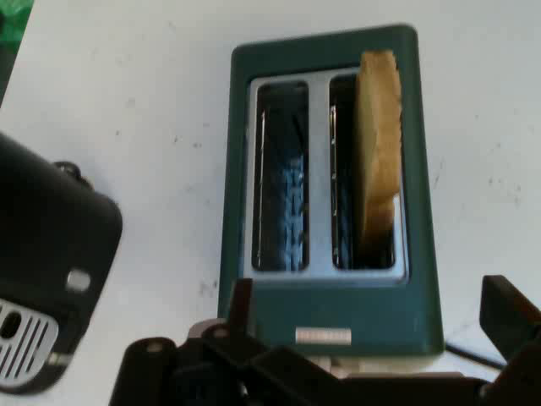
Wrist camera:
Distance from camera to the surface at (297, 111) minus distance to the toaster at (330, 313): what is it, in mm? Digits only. 72
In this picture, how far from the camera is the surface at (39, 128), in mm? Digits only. 571
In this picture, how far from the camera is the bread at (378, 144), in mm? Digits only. 256
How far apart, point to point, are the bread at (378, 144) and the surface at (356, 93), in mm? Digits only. 83
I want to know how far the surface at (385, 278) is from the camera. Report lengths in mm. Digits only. 282
